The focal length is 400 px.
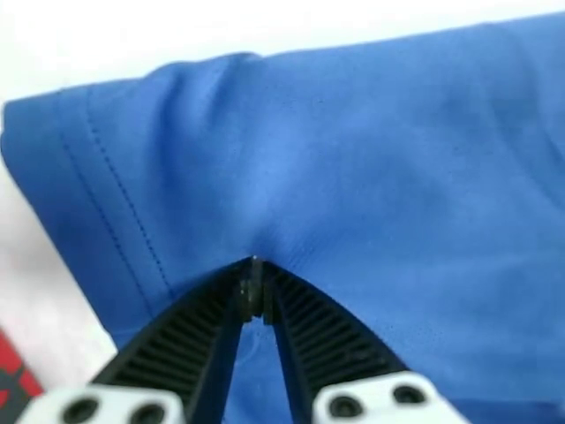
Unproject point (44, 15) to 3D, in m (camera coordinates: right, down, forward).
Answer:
(-0.056, -0.047, 0.098)

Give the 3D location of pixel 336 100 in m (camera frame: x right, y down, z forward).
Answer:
(0.016, -0.027, 0.102)

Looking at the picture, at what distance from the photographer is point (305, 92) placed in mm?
101

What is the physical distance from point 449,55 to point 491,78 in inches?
0.52

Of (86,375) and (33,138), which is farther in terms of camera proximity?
(86,375)

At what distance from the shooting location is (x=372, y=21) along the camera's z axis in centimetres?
10.4

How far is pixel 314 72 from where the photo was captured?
99mm

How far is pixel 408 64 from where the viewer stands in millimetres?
100

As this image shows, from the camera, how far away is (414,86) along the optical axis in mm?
102

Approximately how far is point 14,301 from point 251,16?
0.109m

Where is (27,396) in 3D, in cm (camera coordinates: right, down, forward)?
(-8.2, 6.3, 13.4)

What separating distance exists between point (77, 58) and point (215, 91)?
0.123 feet

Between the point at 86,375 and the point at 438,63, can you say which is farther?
the point at 86,375

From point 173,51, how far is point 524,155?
100 mm

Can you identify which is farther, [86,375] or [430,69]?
[86,375]

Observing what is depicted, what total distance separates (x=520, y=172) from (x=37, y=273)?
5.64 inches

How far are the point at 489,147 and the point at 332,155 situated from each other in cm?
4.4

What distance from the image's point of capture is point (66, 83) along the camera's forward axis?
105 mm

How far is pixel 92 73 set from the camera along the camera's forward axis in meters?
0.104

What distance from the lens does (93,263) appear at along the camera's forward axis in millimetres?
114

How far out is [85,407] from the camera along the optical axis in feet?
0.226
